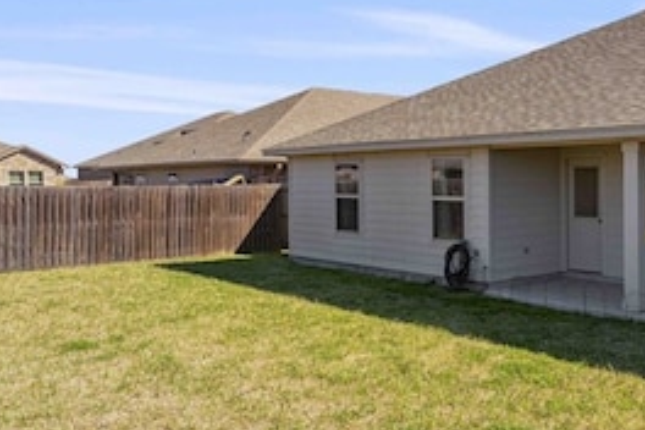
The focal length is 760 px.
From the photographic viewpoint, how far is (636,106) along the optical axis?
9604 mm

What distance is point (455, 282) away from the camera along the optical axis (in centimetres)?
1241

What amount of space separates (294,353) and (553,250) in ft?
20.1

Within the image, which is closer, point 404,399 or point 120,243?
point 404,399

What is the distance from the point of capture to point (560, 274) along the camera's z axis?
508 inches

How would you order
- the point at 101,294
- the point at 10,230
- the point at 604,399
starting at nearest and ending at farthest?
the point at 604,399, the point at 101,294, the point at 10,230

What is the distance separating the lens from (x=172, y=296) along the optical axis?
42.7 feet

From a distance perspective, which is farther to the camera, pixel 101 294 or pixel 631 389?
pixel 101 294

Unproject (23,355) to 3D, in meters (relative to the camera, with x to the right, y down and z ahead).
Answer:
(-3.13, 1.47, 9.23)

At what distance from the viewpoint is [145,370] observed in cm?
820

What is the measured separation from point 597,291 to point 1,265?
12744 mm

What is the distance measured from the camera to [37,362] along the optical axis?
29.0 feet

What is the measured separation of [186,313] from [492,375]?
212 inches

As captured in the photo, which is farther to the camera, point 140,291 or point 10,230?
point 10,230

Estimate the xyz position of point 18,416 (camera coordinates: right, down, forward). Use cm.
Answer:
(-236, 158, 692)

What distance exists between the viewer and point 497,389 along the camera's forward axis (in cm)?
665

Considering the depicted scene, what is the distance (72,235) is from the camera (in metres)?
18.7

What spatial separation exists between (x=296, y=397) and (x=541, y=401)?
2.09 metres

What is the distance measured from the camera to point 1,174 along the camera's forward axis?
1562 inches

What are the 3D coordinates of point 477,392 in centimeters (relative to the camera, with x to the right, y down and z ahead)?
(137, 153, 663)

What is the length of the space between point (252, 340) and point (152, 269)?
27.7 ft

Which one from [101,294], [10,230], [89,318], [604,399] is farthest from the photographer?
[10,230]

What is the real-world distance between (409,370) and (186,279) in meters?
8.41
